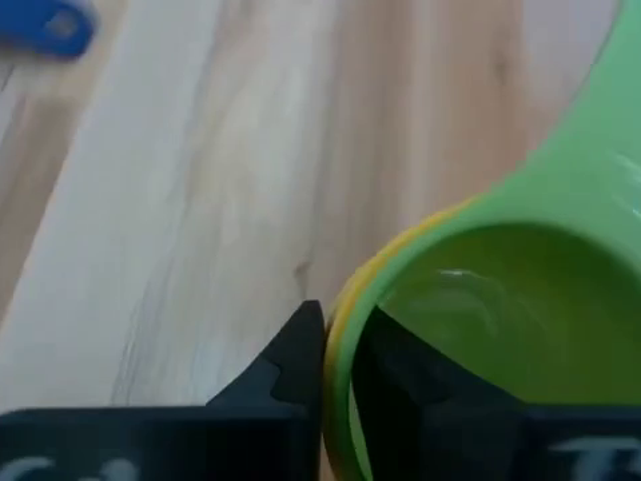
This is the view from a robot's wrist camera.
Work out which of the spot at pixel <423, 124> and the spot at pixel <295, 322> is closer to the camera.
Answer: The spot at pixel <295, 322>.
How far does the camera sit from the spot at pixel <225, 166>?
Answer: 161mm.
Estimate, in the real 3D scene, the distance from the spot at pixel <225, 166> to the spot at pixel <452, 386>.
Answer: 122mm.
What distance separates the spot at pixel <581, 47> from the spot at pixel <423, 124>?
Answer: 78mm.
Depth to the spot at pixel <278, 217>, please.
Answer: 153mm.
What distance is the spot at pixel <581, 47> from the camera at?
Answer: 184mm.
Along the viewing direction, how far away is the spot at pixel <452, 386>?
Answer: 64mm.
